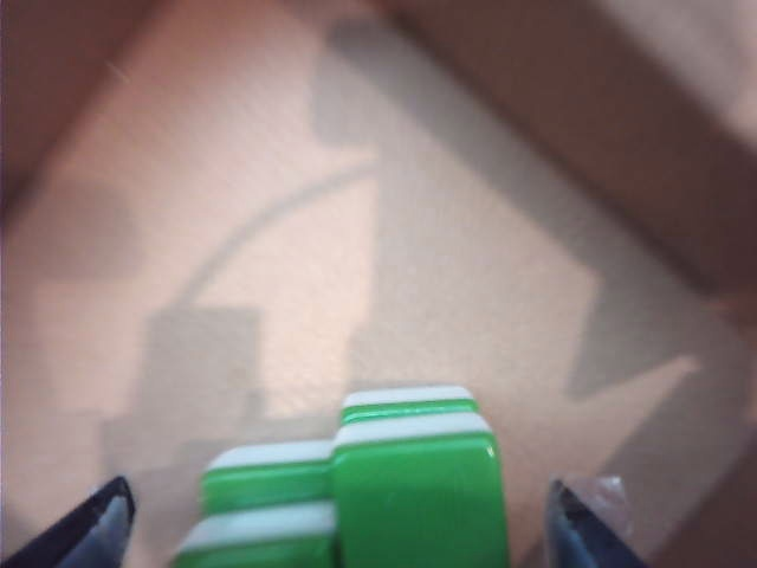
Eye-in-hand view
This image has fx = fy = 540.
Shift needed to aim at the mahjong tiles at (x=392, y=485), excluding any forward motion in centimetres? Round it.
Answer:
right: 1 centimetre / up: 0 centimetres
